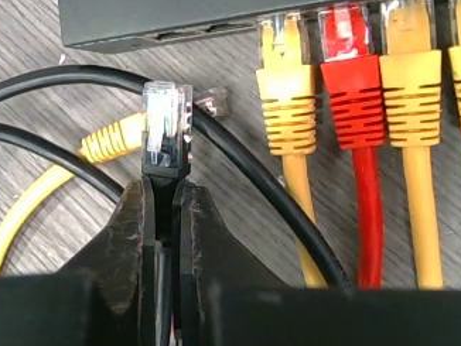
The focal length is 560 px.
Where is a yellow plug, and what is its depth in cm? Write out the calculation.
Pixel: (284, 75)
Edges: (264, 120), (315, 115)
Apparent span = √((315 − 264)² + (120 − 115)²) = 51 px
True span ≈ 1.2 cm
Distance from the camera = focal length × true span ÷ apparent span = 560 × 1.2 ÷ 51 = 13.2 cm
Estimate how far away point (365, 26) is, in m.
0.128
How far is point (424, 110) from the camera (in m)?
0.126
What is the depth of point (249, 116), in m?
0.155
